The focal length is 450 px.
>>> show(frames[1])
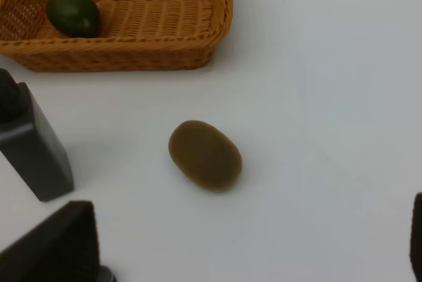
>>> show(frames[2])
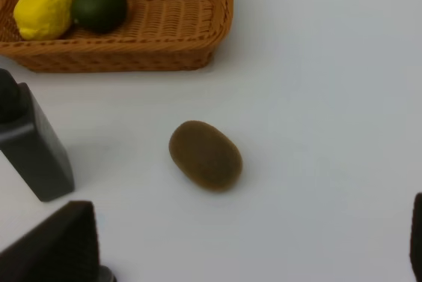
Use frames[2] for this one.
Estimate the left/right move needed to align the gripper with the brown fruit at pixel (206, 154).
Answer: left by 1.3 inches
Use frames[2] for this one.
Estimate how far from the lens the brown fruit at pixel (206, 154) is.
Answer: 16.8 inches
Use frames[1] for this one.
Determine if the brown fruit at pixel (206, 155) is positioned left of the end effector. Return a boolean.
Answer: true
